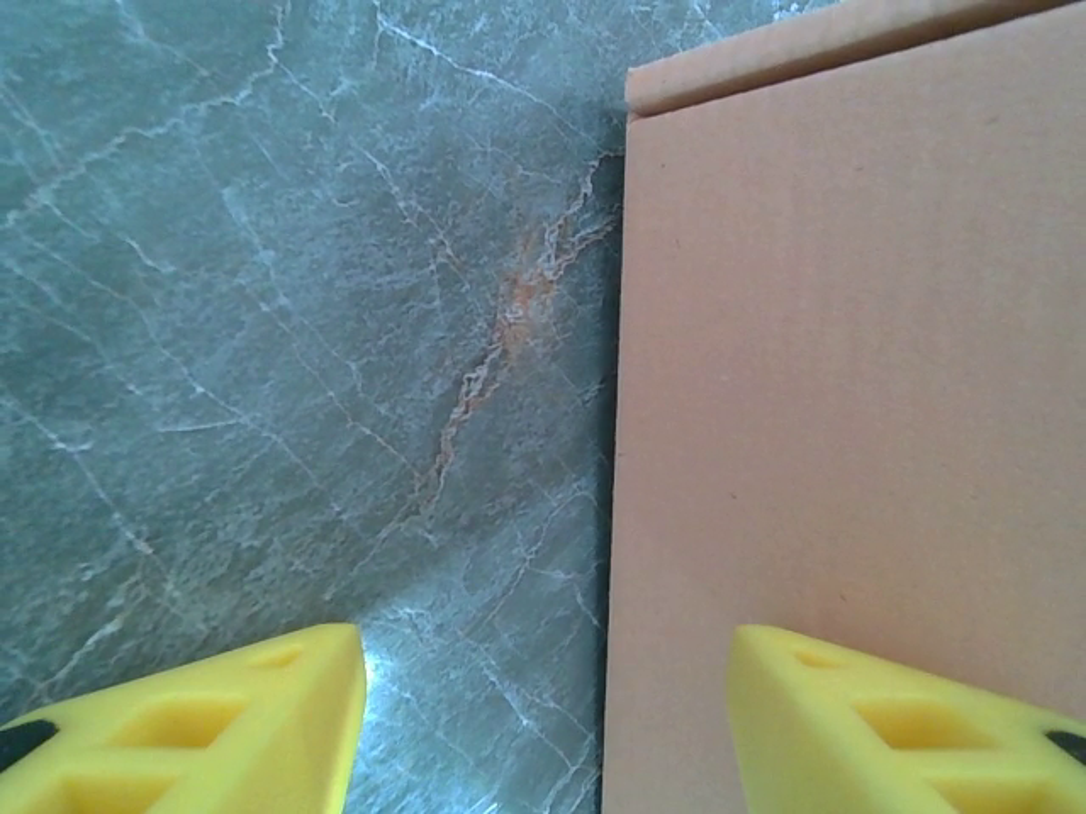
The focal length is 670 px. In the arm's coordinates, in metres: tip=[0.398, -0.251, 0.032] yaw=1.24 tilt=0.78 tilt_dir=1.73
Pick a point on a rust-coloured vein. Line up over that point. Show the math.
Rust-coloured vein: at (518, 306)
Spot straight below the gripper: (468, 614)
Error right in the image: about 0.012 m
Error up in the image: about 0.049 m
Image right, in the arm's axes = (cos(yaw), sin(yaw)) = (cos(1.24), sin(1.24)) = (0.325, 0.946)
Image up, in the arm's axes = (-sin(yaw), cos(yaw)) = (-0.946, 0.325)
Move = error right * image right + error up * image up = 0.012 * (0.325, 0.946) + 0.049 * (-0.946, 0.325) = (-0.042, 0.027) m
Goal = tip + move = (0.398, -0.251) + (-0.042, 0.027) = (0.356, -0.224) m
Length of the move = sqrt((-0.042)^2 + 0.027^2) = 0.050 m
Lined up already (within 0.02 m)? 0.050 >= 0.02, so no
